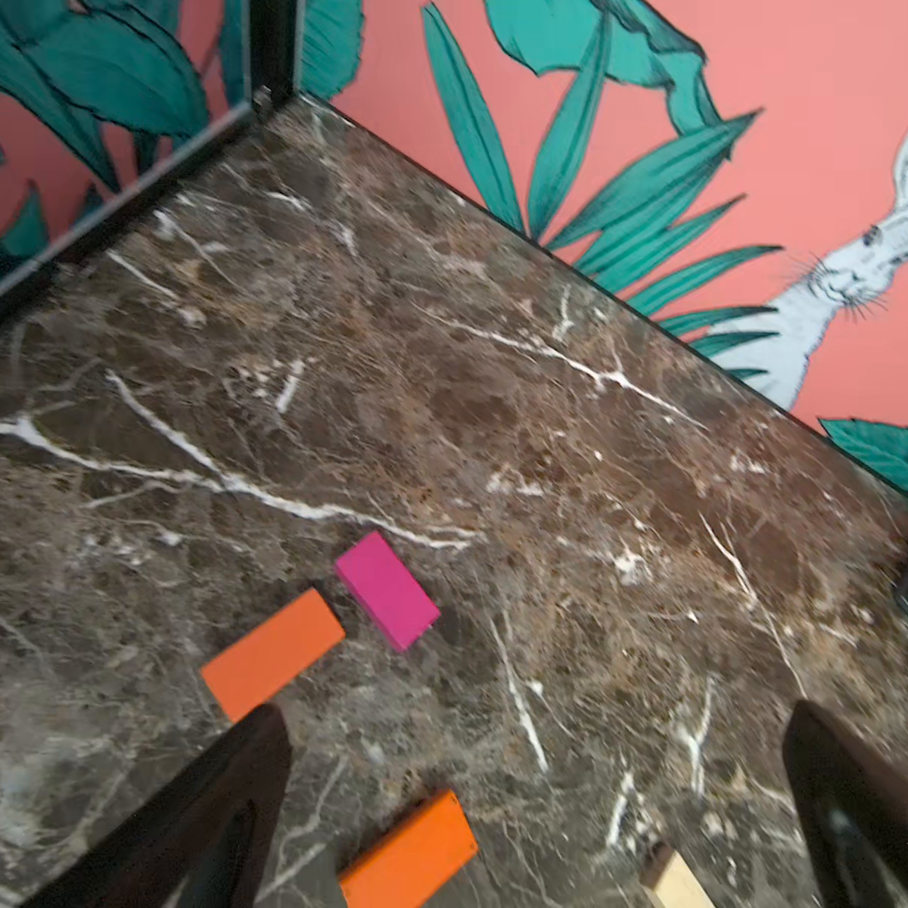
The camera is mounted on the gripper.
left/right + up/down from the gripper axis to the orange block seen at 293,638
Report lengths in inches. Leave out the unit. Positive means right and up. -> -4.7, -4.4
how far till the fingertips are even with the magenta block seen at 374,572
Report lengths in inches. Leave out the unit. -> 6.5
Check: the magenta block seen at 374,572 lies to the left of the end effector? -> Yes.
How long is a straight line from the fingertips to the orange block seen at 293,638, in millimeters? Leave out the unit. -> 208
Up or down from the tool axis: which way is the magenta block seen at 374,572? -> down
